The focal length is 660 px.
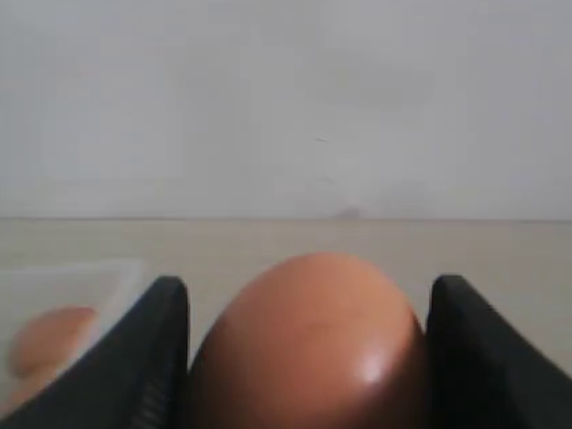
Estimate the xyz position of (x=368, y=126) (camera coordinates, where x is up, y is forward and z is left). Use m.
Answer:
(0.061, 0.453, -0.057)

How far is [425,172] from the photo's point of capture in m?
0.457

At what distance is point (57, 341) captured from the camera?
36.1 centimetres

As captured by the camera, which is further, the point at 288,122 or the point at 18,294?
the point at 288,122

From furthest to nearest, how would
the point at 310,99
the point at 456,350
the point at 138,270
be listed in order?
the point at 310,99
the point at 138,270
the point at 456,350

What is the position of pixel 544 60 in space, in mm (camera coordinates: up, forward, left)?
(92, 386, -154)

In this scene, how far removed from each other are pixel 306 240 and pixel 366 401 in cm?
39.1

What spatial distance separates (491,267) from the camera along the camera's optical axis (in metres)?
0.410

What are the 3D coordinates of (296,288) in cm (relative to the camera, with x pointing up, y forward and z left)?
(-1.2, 10.7, -0.2)

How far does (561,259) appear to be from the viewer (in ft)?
1.321

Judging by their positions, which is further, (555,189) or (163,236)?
(163,236)

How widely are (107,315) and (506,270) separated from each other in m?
0.232

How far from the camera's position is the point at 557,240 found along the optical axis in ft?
1.378

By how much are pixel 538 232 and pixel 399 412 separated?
1.197 feet

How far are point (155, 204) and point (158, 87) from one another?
109 mm

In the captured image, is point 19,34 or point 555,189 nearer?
point 555,189

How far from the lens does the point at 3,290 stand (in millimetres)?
391

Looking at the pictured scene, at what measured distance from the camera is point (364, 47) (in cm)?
42.3

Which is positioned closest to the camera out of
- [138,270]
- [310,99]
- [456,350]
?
[456,350]

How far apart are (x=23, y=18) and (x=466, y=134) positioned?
0.344 metres

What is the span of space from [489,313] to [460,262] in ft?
1.085

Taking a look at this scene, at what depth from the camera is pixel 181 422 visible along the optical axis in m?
0.107

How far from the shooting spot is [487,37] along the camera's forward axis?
0.390m
